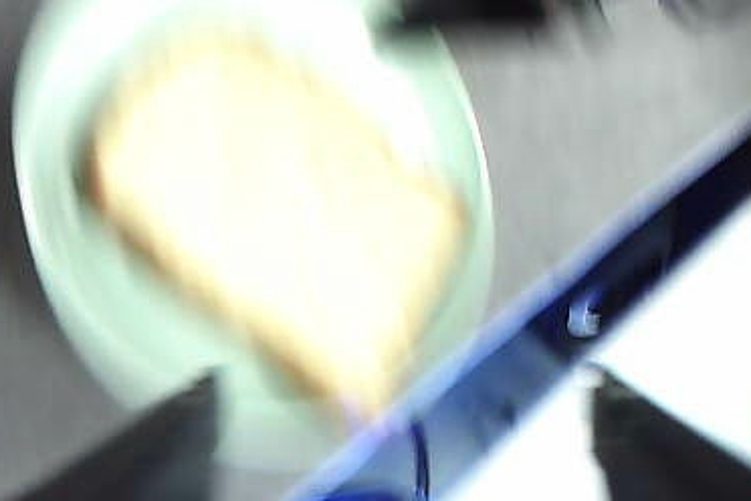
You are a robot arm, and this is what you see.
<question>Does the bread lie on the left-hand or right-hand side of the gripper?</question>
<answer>Left.</answer>
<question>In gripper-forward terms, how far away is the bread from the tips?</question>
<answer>7.3 in.</answer>
